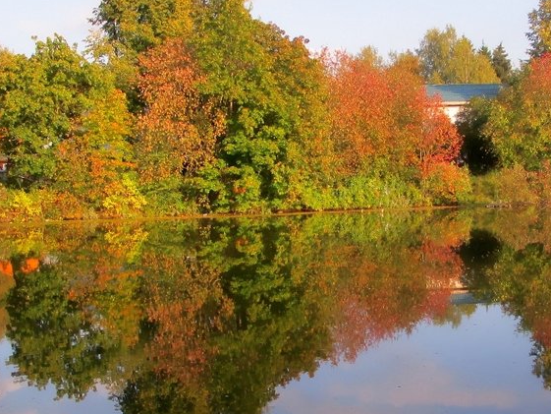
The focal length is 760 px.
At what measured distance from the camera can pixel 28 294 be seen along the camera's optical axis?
1485 cm

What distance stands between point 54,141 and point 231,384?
27.8 meters

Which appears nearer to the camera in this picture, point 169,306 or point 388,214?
point 169,306

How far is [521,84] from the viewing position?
41.2 meters

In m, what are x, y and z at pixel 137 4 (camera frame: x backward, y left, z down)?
(-39.91, 7.22, -10.53)

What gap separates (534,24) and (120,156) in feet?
100

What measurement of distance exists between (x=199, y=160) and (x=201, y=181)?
1.19m

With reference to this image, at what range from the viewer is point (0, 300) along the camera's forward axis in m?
14.3

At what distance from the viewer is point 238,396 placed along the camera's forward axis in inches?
319

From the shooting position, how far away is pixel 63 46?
113 ft

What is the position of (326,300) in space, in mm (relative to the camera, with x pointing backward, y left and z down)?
(-13165, -886, 1624)

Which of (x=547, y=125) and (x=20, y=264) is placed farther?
(x=547, y=125)

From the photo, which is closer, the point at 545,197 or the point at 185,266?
the point at 185,266

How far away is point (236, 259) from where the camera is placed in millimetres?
19112

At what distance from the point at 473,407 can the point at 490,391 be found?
1.88 feet

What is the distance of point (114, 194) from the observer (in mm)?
34712

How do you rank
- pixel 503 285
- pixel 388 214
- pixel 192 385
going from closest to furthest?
pixel 192 385, pixel 503 285, pixel 388 214

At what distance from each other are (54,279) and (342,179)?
2404 centimetres

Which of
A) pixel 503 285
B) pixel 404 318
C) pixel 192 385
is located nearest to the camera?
pixel 192 385

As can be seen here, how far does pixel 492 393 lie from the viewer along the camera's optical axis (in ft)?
26.8

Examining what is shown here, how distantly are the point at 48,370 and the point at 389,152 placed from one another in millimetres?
32239

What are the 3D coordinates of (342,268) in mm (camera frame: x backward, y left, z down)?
(-16730, -1470, 1368)

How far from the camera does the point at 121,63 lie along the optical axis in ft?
125
